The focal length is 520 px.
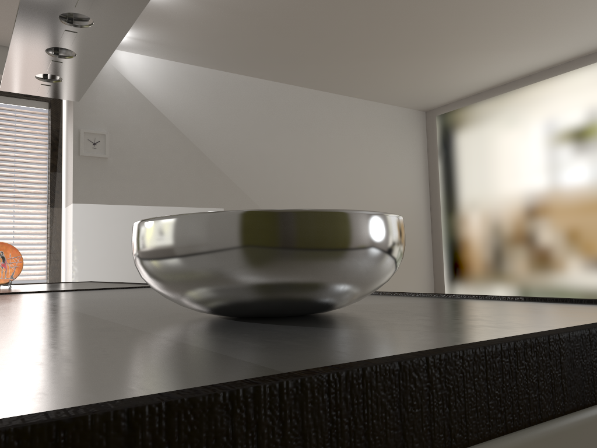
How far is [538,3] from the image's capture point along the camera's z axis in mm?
3185

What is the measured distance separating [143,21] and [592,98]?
3312 millimetres

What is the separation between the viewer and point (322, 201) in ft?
15.0

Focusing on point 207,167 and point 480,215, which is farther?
point 480,215

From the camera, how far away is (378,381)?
26 cm

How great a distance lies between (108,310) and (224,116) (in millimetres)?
3529

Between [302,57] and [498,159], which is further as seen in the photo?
[498,159]

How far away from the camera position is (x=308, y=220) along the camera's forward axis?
0.46 metres

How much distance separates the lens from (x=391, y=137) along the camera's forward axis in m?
5.09

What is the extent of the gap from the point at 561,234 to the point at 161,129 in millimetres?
3221

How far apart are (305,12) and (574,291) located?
9.58 feet

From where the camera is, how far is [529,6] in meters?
3.21

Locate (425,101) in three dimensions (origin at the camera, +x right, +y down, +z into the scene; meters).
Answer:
(1.24, -1.19, 5.05)

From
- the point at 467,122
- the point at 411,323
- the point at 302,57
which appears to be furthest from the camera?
the point at 467,122

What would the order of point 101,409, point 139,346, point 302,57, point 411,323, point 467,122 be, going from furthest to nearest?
point 467,122 → point 302,57 → point 411,323 → point 139,346 → point 101,409

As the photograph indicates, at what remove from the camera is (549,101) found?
167 inches

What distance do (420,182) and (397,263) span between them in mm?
4870

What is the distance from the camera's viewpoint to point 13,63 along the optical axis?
77.7 inches

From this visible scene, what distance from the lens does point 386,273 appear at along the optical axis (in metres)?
0.53

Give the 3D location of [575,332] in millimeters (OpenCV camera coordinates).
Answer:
(190, 74, 355)

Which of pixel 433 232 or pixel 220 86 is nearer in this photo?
pixel 220 86

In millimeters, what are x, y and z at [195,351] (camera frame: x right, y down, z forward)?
(-68, 84, 339)

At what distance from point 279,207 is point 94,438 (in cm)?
413
